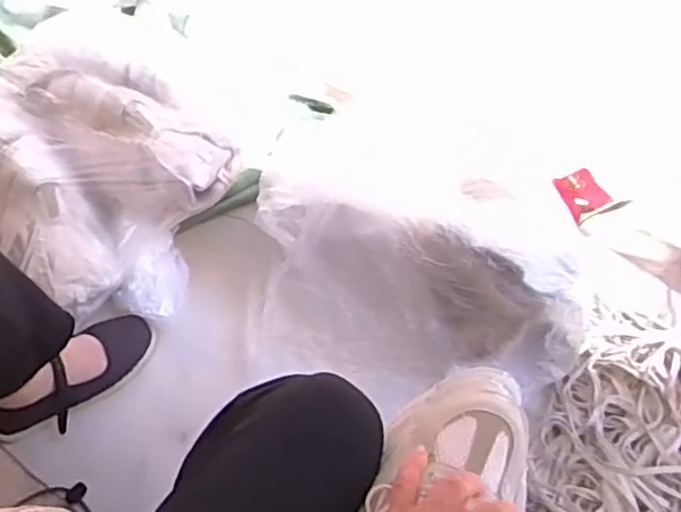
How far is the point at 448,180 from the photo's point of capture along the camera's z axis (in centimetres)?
114.1

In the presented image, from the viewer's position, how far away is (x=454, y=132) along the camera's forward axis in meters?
1.324

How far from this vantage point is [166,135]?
3.151 ft

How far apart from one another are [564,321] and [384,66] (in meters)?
0.724

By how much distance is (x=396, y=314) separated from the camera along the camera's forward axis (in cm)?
92.0

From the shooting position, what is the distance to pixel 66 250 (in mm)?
916

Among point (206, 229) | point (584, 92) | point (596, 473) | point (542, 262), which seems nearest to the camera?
point (542, 262)

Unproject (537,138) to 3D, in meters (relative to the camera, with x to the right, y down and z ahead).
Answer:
(0.370, -0.223, 1.354)

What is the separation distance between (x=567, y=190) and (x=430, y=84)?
0.373 metres

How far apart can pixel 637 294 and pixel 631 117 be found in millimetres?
471

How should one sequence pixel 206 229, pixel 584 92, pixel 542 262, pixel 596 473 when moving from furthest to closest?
1. pixel 584 92
2. pixel 206 229
3. pixel 596 473
4. pixel 542 262

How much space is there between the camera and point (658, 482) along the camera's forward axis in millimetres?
977

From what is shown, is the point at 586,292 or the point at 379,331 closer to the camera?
the point at 379,331

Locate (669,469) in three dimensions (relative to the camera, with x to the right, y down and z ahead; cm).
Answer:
(43.5, 28.2, 98.4)

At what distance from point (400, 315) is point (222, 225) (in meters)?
0.355

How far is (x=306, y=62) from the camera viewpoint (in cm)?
140.5

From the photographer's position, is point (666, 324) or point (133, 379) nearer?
point (133, 379)

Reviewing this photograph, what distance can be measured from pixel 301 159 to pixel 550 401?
0.529m

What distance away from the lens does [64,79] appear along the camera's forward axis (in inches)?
39.03

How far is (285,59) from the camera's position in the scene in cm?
140.0

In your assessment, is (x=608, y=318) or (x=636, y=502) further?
(x=608, y=318)

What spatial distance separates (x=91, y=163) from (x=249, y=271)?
0.917 feet

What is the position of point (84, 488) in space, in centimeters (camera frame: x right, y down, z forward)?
(-32.2, 29.3, 87.9)
